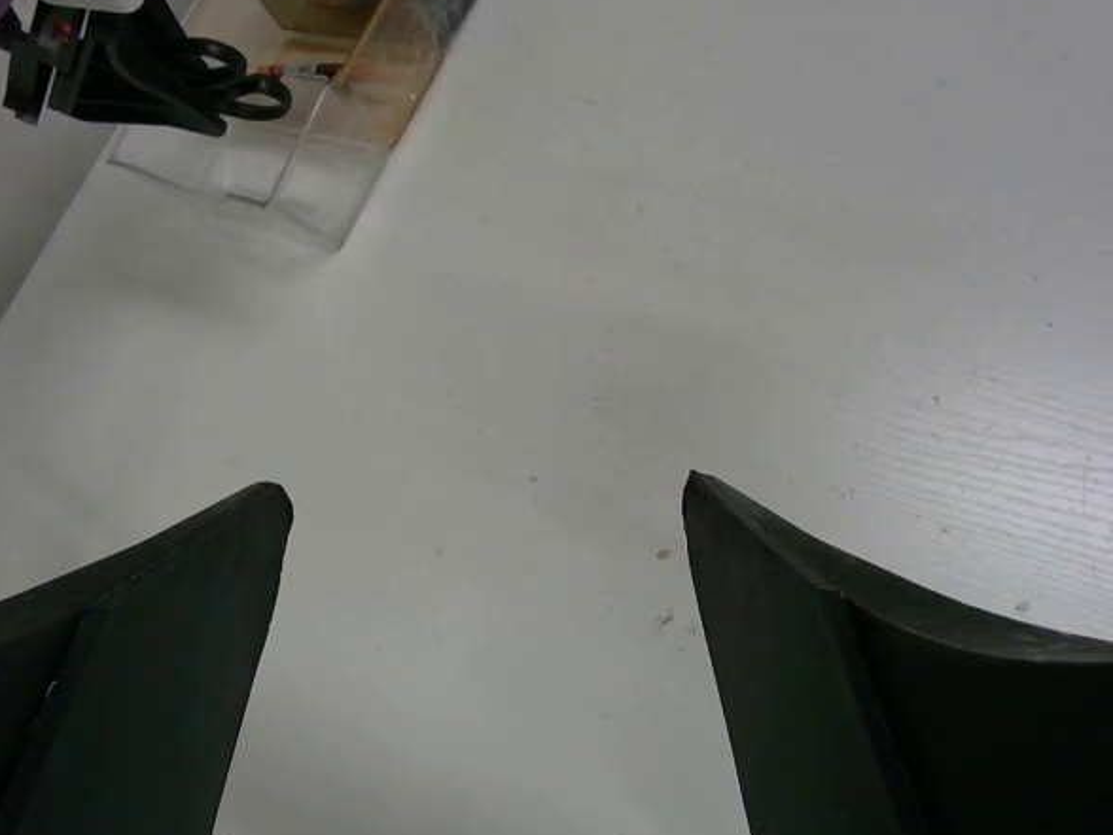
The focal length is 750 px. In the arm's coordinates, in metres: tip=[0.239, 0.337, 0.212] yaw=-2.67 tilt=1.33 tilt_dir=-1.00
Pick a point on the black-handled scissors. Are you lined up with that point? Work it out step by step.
Black-handled scissors: pixel (224, 82)
Where the gripper would land if it went straight down: (677, 626)
Gap right in the image ≈ -0.181 m
Gap up in the image ≈ 0.265 m
Image right, in the arm's axes = (cos(yaw), sin(yaw)) = (cos(-2.67), sin(-2.67)) = (-0.891, -0.454)
Image up, in the arm's axes = (-sin(yaw), cos(yaw)) = (0.454, -0.891)
Move = gap right × image right + gap up × image up = -0.181 × (-0.891, -0.454) + 0.265 × (0.454, -0.891) = (0.282, -0.154) m
New position = tip + move = (0.239, 0.337) + (0.282, -0.154) = (0.521, 0.183) m
Length of the move = √(0.282² + (-0.154)²) = 0.321 m
Lined up (within 0.02 m)? 0.321 ≥ 0.02, so no
